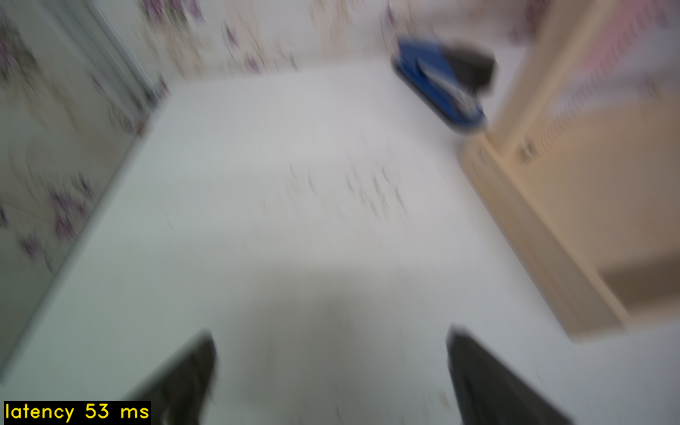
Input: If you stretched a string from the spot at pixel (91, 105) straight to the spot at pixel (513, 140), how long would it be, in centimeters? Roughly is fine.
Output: 50 cm
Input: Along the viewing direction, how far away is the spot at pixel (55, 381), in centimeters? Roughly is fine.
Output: 16 cm
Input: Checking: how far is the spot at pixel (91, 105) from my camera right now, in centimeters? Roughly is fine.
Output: 33 cm
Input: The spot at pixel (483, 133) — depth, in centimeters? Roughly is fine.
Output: 20 cm
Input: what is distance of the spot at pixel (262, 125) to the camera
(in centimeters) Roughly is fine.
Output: 30 cm
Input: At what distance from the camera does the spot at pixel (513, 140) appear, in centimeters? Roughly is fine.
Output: 17 cm
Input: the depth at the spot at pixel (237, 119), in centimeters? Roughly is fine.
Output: 31 cm
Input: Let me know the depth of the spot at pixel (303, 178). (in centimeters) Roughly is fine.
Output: 24 cm
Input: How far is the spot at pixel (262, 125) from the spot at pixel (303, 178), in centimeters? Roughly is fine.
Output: 10 cm
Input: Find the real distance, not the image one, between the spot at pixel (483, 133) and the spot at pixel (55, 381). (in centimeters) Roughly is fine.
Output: 36 cm
